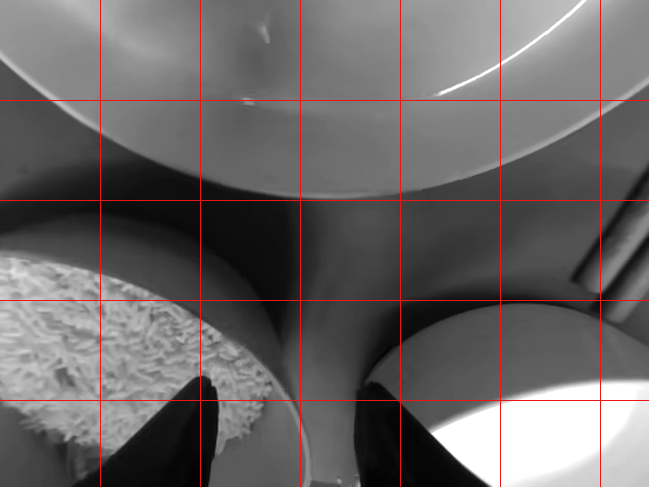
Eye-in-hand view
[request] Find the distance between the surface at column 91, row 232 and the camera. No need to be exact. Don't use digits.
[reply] eleven centimetres
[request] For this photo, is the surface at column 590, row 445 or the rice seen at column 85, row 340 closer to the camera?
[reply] the rice seen at column 85, row 340
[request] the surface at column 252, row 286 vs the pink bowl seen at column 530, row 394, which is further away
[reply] the surface at column 252, row 286
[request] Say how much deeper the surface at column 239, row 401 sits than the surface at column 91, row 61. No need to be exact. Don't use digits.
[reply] four centimetres
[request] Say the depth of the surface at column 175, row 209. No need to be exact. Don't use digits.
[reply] thirteen centimetres
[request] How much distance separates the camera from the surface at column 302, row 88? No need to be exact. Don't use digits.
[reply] eleven centimetres
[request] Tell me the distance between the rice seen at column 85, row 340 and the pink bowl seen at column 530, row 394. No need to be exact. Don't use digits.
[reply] twelve centimetres
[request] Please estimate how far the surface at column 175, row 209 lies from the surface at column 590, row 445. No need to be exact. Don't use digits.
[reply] seventeen centimetres
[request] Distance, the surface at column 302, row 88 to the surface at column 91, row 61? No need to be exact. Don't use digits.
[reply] five centimetres
